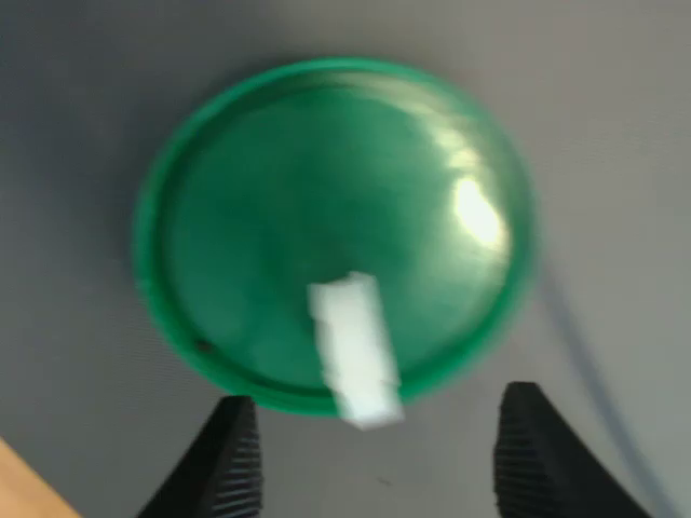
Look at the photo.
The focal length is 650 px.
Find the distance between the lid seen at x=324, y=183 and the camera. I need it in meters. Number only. 0.147
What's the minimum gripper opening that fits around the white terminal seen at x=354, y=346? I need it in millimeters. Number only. 18
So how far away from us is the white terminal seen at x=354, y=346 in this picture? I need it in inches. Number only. 6.2
